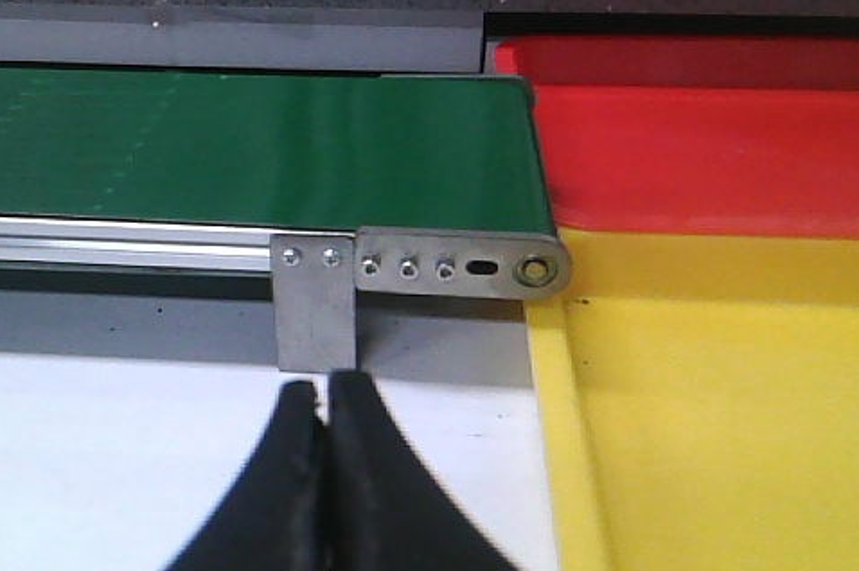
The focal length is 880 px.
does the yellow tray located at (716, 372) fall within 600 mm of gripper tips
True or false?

true

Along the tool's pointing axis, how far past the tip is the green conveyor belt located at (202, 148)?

about 288 mm

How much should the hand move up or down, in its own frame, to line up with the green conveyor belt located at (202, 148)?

down 47 mm

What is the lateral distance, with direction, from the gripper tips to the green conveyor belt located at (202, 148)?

left 58 mm

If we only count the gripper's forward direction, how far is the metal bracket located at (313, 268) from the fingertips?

about 216 mm

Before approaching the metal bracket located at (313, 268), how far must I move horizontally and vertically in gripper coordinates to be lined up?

left 6 mm, then down 74 mm

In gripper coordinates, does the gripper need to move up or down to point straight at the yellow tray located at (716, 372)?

down

